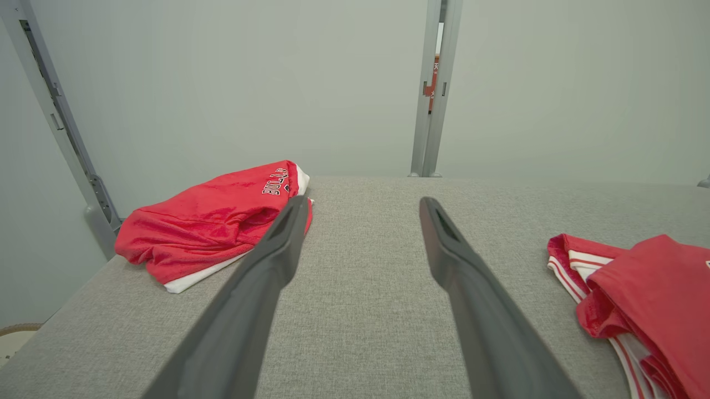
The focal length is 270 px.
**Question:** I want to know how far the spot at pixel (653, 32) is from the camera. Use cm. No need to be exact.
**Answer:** 64 centimetres

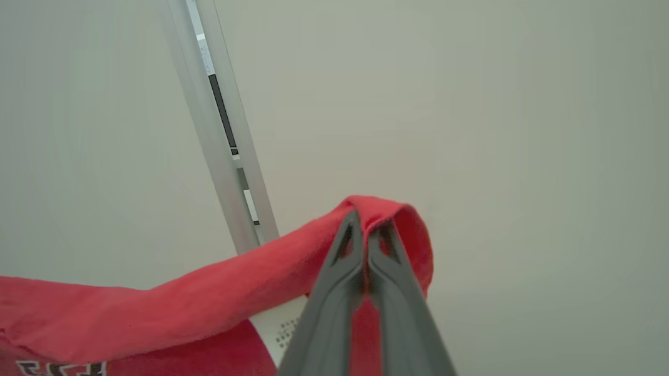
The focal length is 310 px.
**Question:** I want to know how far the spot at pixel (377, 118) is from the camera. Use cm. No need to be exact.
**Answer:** 45 centimetres

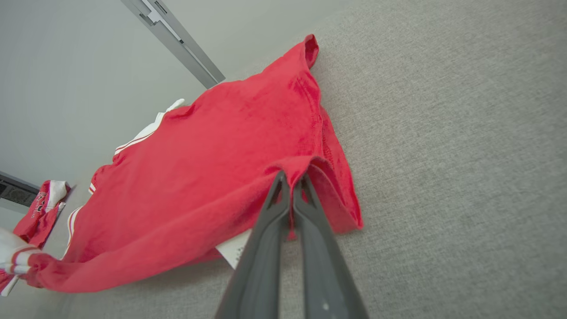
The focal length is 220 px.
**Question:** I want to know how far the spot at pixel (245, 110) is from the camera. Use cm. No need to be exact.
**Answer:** 26 centimetres

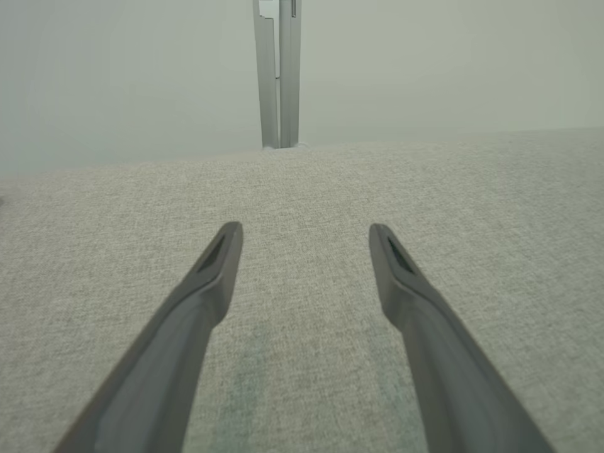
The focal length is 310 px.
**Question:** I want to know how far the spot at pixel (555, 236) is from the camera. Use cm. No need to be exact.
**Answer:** 18 centimetres

